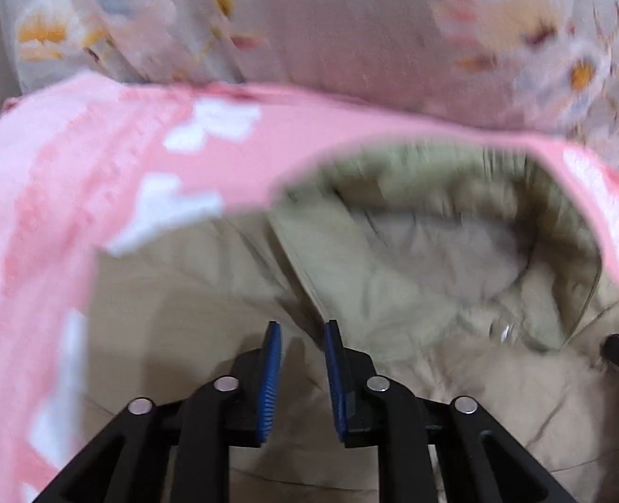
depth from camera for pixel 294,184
16.0 centimetres, roughly.
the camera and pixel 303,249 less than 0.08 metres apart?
no
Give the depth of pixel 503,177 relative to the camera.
Pixel 503,177 sits about 18.3 centimetres away.
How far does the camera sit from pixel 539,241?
Close to 18.5 centimetres.
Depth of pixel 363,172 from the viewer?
Pixel 363,172 sits about 17.1 centimetres away.
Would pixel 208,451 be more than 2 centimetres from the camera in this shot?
yes
